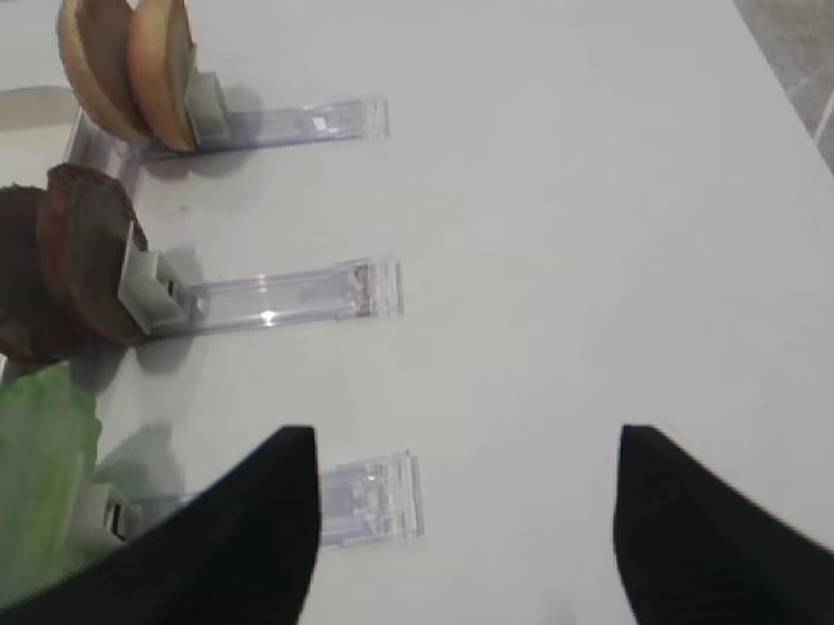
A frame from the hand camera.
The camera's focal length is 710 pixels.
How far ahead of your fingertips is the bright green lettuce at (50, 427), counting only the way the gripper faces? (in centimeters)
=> I'd say 14.4 cm.
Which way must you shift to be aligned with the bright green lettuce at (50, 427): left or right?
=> That's left.
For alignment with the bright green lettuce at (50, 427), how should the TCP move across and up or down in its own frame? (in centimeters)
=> Go 16.4 cm left and 7.3 cm down.
